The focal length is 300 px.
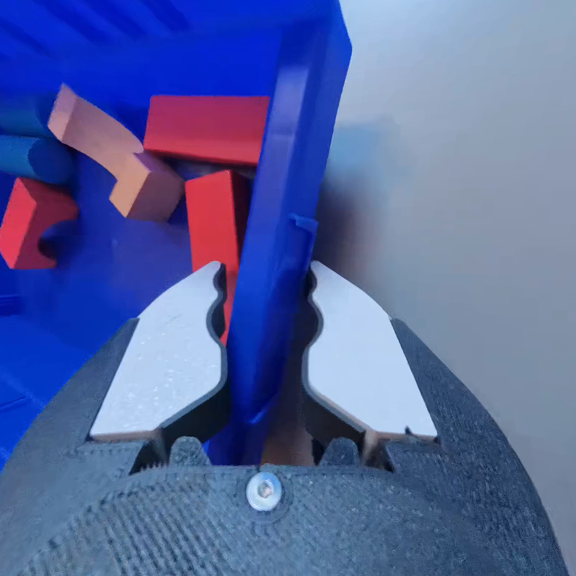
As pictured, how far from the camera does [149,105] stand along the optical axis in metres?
0.171

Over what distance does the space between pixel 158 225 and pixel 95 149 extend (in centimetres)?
5.6

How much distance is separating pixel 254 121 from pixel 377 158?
2.22 inches

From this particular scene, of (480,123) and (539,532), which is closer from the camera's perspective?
(539,532)

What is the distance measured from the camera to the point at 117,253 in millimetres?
202

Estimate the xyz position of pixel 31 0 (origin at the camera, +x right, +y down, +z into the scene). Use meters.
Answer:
(-0.104, -0.116, 0.112)

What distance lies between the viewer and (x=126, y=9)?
10.7cm

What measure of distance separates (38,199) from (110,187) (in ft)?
0.155

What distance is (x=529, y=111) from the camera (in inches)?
4.41

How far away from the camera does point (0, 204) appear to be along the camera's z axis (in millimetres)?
236

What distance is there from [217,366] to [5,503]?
4.5 centimetres

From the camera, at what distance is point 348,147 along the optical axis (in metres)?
0.138

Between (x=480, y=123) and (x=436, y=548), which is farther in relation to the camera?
(x=480, y=123)

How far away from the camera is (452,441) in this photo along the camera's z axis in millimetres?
64

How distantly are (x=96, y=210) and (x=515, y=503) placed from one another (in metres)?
0.253

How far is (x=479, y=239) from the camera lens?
0.122 m

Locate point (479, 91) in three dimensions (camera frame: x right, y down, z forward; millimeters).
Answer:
(71, -73, 117)

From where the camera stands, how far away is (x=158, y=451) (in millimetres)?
62

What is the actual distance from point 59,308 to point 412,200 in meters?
0.272

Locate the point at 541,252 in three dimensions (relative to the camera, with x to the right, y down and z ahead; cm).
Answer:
(9.0, -1.3, 11.5)
